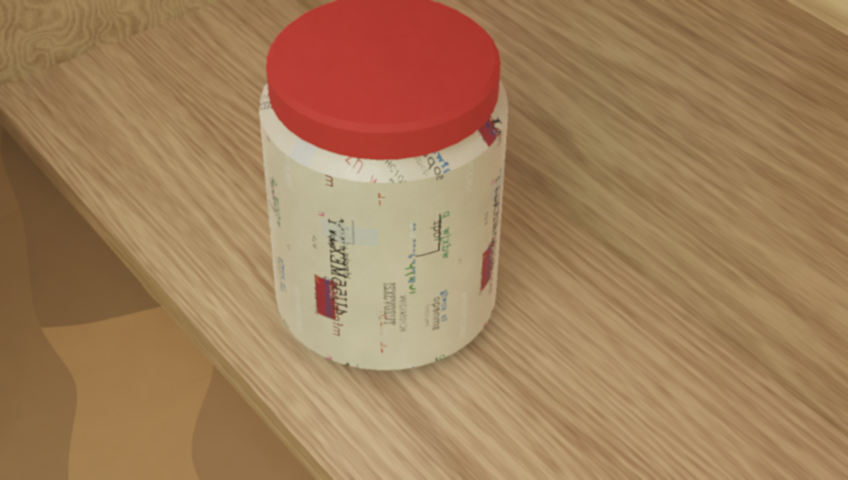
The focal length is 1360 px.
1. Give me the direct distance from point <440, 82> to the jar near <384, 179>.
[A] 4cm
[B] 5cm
[A] 4cm
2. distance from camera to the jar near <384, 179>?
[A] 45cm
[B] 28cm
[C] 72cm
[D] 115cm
[A] 45cm
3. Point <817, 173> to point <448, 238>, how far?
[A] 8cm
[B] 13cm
[B] 13cm
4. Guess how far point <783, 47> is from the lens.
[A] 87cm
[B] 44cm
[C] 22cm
[B] 44cm
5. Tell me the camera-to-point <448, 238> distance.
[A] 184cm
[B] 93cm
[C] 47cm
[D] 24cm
[C] 47cm
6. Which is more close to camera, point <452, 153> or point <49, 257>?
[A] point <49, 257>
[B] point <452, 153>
[B] point <452, 153>
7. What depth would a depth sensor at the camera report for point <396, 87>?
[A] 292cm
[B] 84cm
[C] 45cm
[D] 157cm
[C] 45cm
